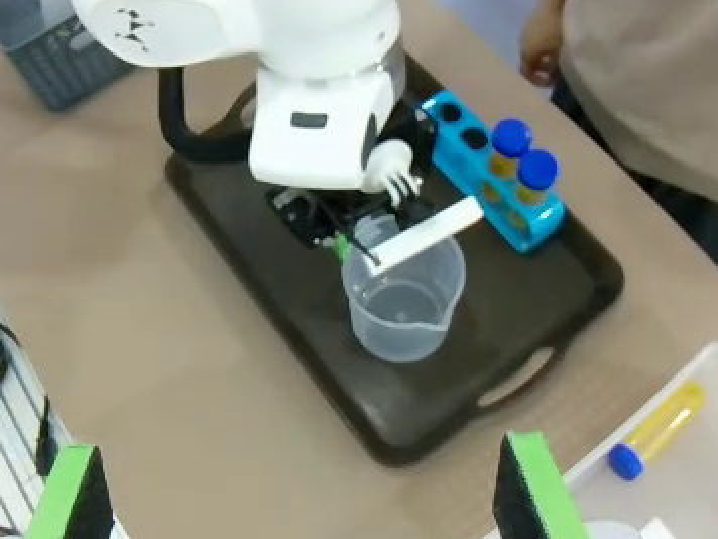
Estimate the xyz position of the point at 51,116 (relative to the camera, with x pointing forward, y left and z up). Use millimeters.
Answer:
(790, 357, 179)

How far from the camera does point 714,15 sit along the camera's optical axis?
592 millimetres

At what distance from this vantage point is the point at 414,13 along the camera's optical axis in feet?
2.710

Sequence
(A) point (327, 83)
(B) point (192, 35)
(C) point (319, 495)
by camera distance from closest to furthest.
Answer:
(B) point (192, 35) → (A) point (327, 83) → (C) point (319, 495)

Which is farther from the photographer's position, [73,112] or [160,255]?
[73,112]

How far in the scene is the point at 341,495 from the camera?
0.608m

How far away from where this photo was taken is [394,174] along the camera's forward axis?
43.1cm

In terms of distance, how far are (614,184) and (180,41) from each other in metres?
0.508

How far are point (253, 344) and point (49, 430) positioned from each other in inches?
11.40

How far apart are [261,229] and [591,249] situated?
0.319m

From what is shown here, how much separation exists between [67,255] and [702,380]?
2.041 feet

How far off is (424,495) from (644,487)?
0.196m

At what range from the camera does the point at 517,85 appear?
30.57 inches

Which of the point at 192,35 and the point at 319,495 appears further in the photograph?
the point at 319,495

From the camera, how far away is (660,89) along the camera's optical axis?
0.700m

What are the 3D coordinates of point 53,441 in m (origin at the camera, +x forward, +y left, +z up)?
(0.758, 0.339, -0.195)

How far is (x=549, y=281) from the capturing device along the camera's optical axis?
67.8 cm

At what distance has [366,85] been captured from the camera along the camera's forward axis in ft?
1.320

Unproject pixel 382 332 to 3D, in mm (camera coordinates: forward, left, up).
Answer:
(575, -19, -49)

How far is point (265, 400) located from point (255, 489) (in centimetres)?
8.1

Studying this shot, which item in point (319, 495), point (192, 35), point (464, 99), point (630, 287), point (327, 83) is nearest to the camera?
point (192, 35)

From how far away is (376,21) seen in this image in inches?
14.97
